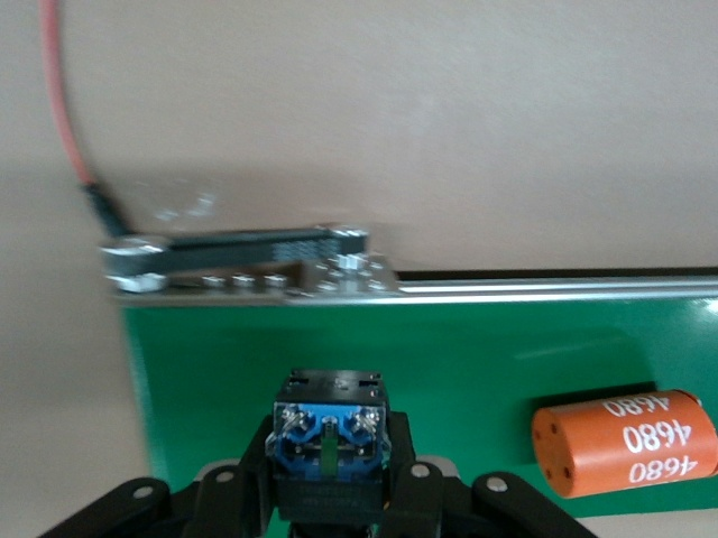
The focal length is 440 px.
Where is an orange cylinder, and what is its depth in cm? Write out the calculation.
Position in the image: (654, 437)
Edges: (619, 398), (632, 486)
Size in the image = sqrt((632 - 619)^2 + (486 - 398)^2) = 89 px
Physical size: about 4.4 cm
Distance from the camera = focal length * physical size / size in the image = 440 * 4.4 / 89 = 21.8 cm
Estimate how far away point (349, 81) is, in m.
0.240
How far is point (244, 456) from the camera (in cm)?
13.0
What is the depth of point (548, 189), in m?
0.273
